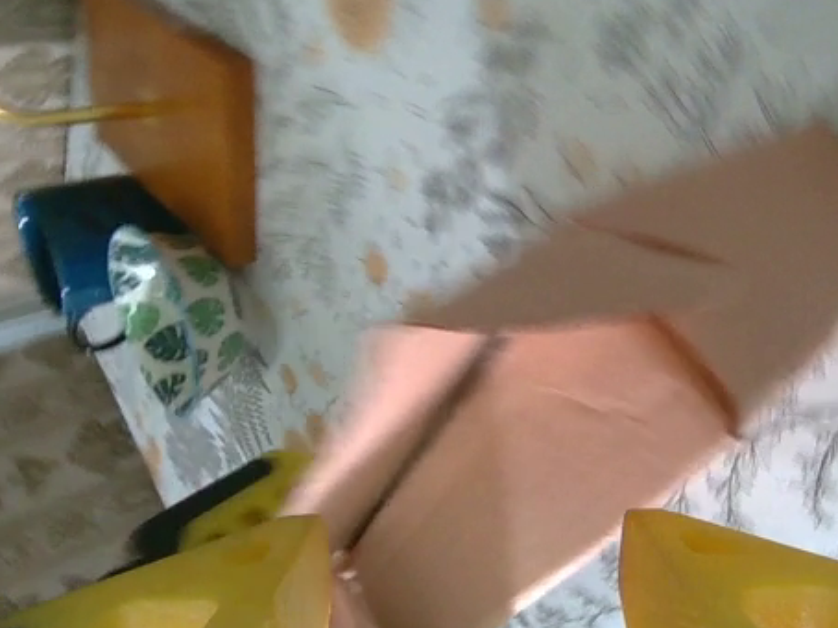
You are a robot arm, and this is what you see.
Prompt: Sideways adjustment for the leaf-patterned bowl near column 176, row 298?
Response: 15.8 cm left

Prompt: After going 50 cm forward, am I still short of the leaf-patterned bowl near column 176, row 298?
Response: no

Prompt: Along the viewing direction, how far away is the blue mug near column 69, row 220?
Response: roughly 45.4 cm

Prompt: Relative to the gripper, how far over to the left or right is the blue mug near column 69, row 220?
Response: 25.1 cm left

